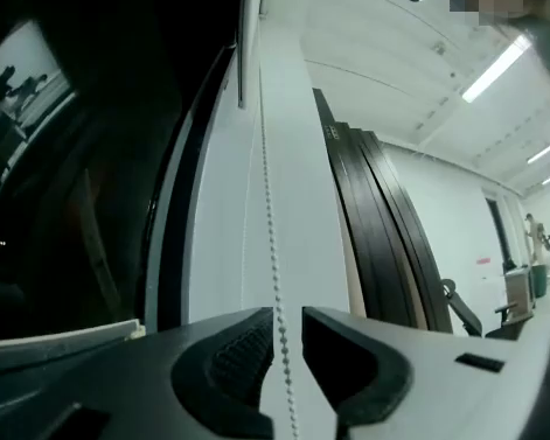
Operator: In terms of depth, which comes first from the camera: the spot at (283, 367) or the spot at (329, 251)?
Robot: The spot at (283, 367).
Operator: In terms of depth, which comes first from the camera: the spot at (220, 311) or the spot at (439, 175)?
Robot: The spot at (220, 311).
Operator: In terms of depth, which comes first from the camera: the spot at (181, 169) or the spot at (438, 134)?
Robot: The spot at (181, 169).
Operator: How far is the spot at (297, 220) from where the picture was taken, in mm? No need to be exact. Write numbers in words.
Robot: Two hundred ninety-six millimetres.
